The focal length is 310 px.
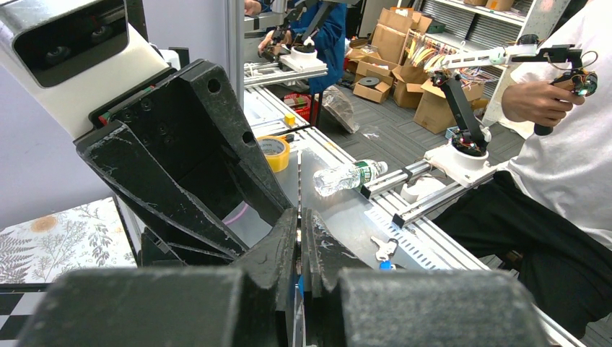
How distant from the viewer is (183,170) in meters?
0.176

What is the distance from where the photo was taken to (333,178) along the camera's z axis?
2.390 ft

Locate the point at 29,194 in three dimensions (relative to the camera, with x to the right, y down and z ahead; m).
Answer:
(-0.540, 0.035, 0.597)

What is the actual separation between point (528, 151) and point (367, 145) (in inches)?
63.58

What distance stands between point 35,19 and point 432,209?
0.791m

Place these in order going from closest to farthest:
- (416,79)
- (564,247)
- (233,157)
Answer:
(233,157), (564,247), (416,79)

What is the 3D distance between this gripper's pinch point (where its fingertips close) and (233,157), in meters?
0.055

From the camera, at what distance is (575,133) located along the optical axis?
0.777 m

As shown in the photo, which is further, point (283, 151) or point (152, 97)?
point (283, 151)

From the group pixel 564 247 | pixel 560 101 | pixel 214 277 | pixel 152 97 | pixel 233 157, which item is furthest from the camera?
pixel 564 247

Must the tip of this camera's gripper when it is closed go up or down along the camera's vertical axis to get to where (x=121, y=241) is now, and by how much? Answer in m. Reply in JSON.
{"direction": "down", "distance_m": 0.107}

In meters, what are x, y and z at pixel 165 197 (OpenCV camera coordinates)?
(-0.067, 0.010, 0.146)

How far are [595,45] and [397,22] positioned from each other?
3051 mm

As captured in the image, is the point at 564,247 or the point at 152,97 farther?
the point at 564,247

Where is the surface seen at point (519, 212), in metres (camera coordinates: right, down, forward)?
(0.590, 0.100, 0.857)

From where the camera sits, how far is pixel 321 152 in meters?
0.906

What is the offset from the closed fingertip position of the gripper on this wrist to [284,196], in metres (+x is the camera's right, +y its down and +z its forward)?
(-0.011, -0.008, 0.027)

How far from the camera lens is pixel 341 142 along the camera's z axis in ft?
8.053

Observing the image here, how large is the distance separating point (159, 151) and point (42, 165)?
60.0cm

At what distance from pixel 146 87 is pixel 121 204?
0.608 meters

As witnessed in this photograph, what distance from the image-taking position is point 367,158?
7.660 feet

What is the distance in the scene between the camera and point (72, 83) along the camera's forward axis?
0.442 feet

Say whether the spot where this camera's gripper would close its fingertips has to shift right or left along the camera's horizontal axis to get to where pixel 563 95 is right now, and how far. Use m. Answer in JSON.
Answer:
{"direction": "right", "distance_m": 0.450}

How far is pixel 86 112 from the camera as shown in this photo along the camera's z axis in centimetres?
14.2

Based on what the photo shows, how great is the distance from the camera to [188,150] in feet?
0.569

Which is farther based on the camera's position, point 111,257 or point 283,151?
point 283,151

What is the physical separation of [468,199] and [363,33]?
373.2 centimetres
